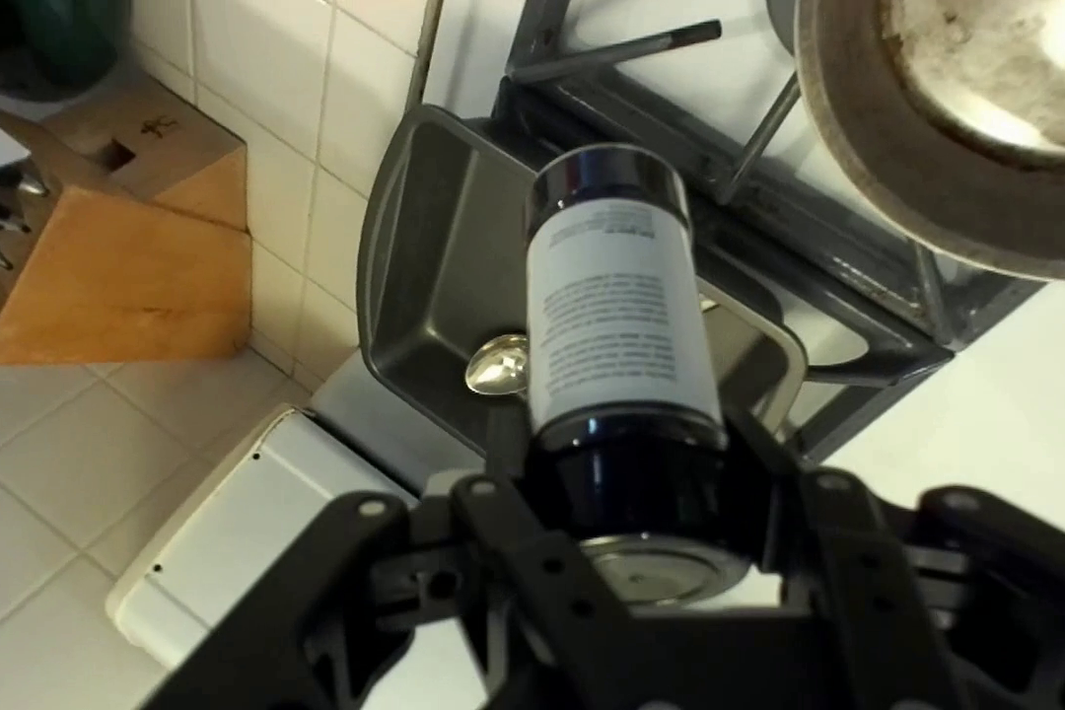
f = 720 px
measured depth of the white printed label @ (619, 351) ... 14 centimeters.
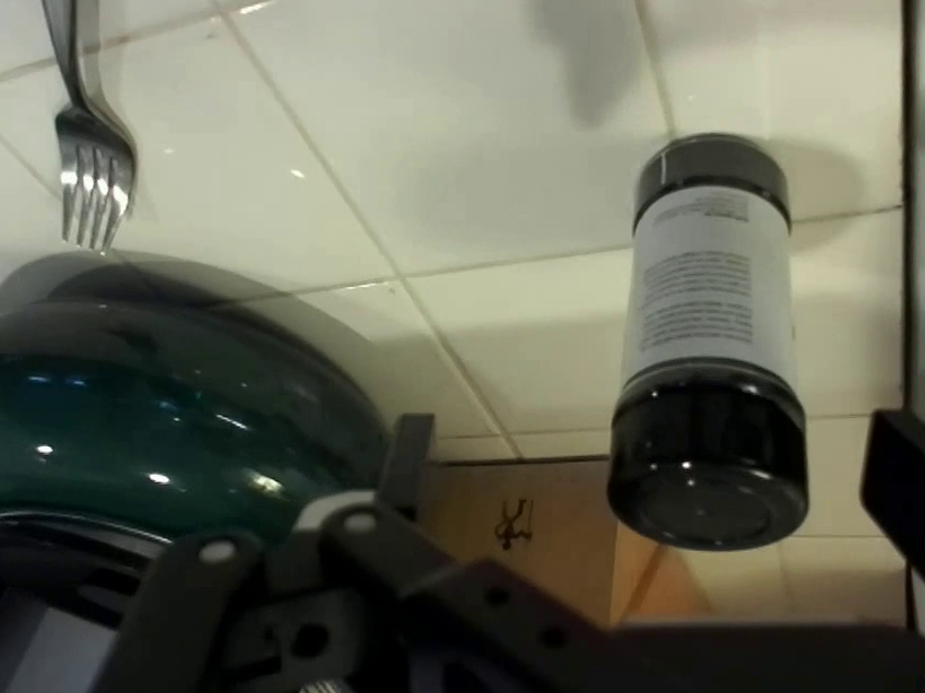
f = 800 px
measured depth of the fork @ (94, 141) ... 27 centimeters.
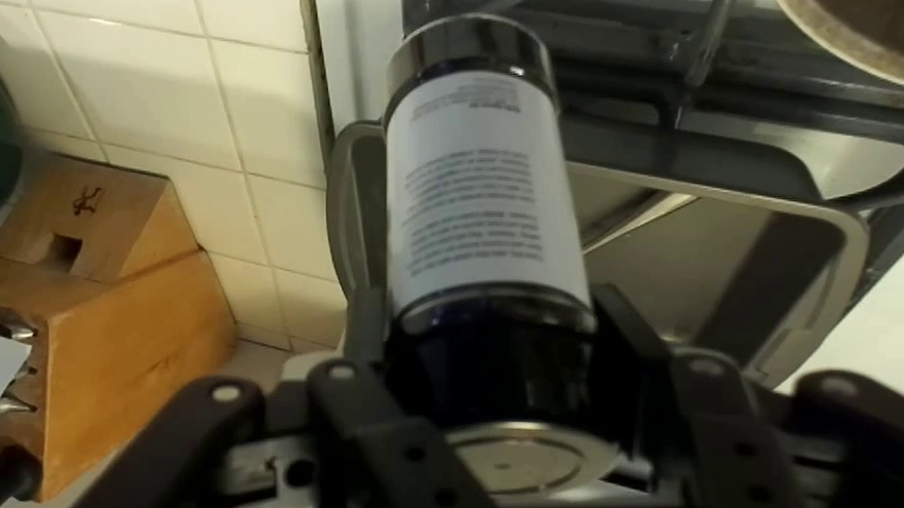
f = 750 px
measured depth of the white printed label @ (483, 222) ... 15 centimeters.
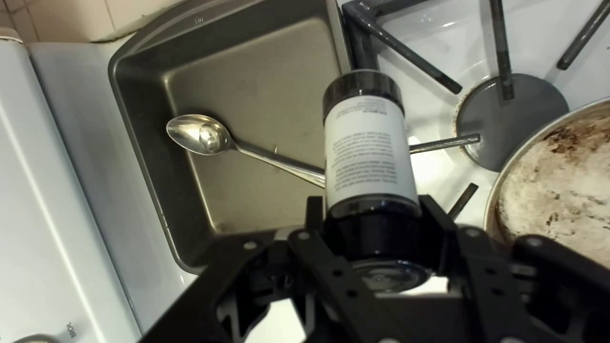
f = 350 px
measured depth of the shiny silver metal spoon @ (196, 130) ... 33 centimeters.
